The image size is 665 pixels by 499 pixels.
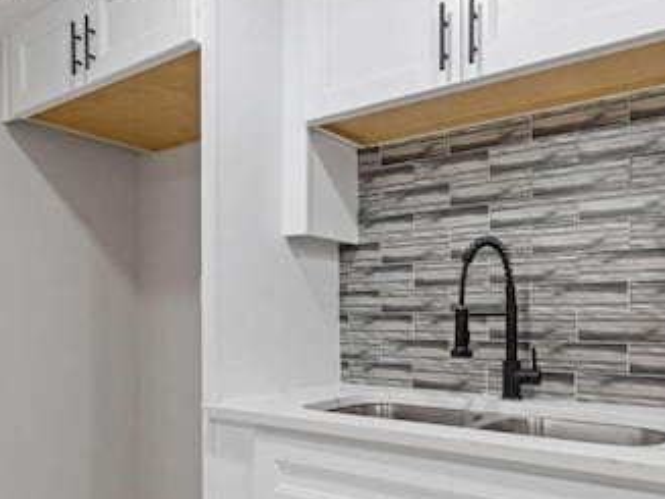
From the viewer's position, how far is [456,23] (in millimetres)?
1536

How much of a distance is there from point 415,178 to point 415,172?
0.02 m

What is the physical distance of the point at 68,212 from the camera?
2.33m

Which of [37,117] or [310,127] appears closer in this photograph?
[310,127]

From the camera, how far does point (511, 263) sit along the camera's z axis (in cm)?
172

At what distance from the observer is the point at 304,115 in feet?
5.80

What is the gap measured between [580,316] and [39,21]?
1916 mm

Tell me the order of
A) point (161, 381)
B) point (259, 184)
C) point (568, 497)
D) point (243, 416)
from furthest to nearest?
point (161, 381) → point (259, 184) → point (243, 416) → point (568, 497)

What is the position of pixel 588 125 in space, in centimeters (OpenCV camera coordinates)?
(65, -31, 168)

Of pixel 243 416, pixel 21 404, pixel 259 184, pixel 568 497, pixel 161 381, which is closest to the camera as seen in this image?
pixel 568 497

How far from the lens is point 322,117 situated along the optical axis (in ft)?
5.68

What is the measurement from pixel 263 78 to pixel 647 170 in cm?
101

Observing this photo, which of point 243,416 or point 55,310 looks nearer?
point 243,416

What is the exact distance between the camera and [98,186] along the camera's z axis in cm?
247

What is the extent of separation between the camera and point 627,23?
1.34 m

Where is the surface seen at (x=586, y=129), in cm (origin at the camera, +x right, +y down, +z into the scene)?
(64, -30, 168)

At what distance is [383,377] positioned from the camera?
1.93m

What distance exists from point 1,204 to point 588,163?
1.89m

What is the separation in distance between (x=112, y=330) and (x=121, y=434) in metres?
0.45

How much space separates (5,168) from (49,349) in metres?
0.69

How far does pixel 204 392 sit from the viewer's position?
153 cm

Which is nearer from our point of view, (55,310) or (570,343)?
(570,343)

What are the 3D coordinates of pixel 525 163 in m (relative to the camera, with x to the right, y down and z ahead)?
(0.52, -0.22, 1.75)
